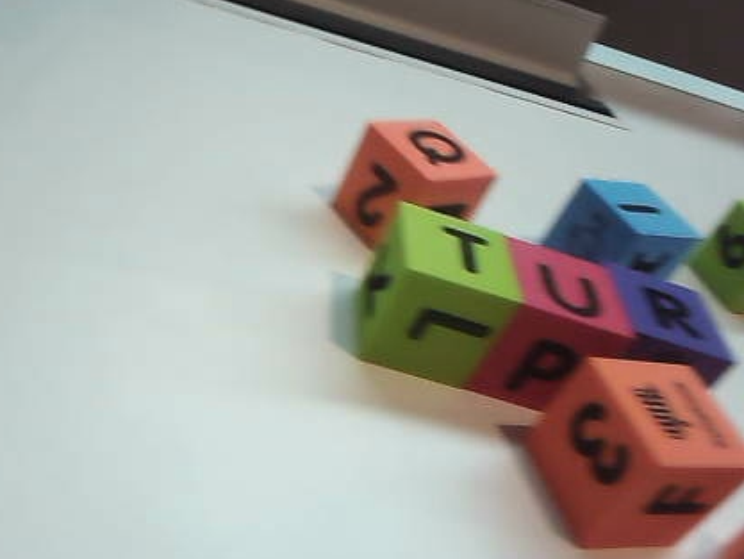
The estimated width of the lime green block seen at 441,295 is 6.1 cm.
Depth comparison of the lime green block seen at 441,295 and the blue block seen at 616,220: the farther is the blue block.
The purple block seen at 675,331 sits 34.0 cm from the camera.
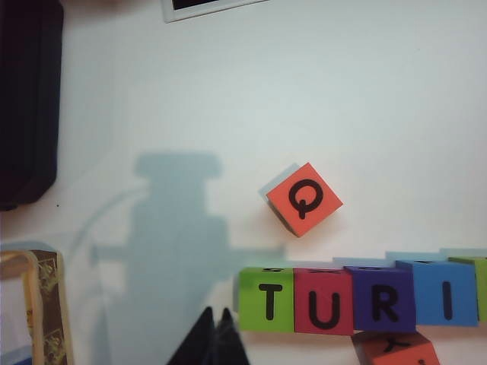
The lime green block seen at 266,293 sits 30.8 cm from the camera.
